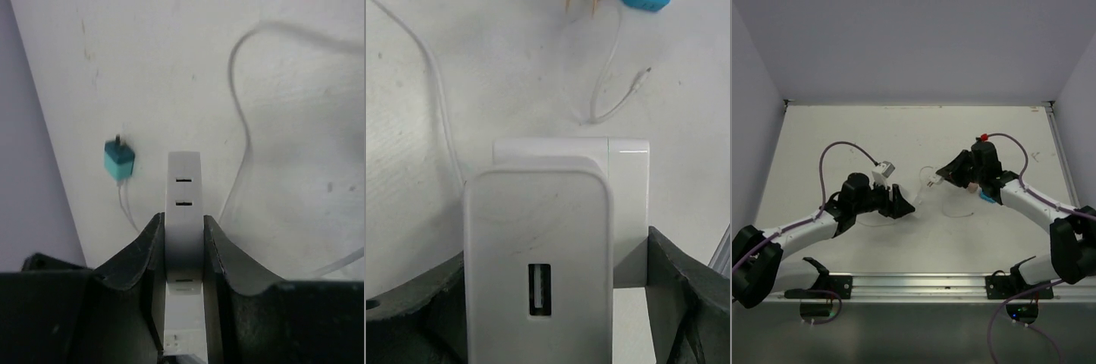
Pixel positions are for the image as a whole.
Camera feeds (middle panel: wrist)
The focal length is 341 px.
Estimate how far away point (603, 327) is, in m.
0.081
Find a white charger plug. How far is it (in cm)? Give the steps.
Position in the image: (538, 252)
Endpoints: (465, 269), (611, 269)
Apparent span = 611 - 465 = 146 px
Physical span ≈ 3.4 cm
Depth = focal length · physical span / apparent span = 341 · 3.4 / 146 = 7.9 cm
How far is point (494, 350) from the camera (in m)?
0.079
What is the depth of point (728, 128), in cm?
42.4
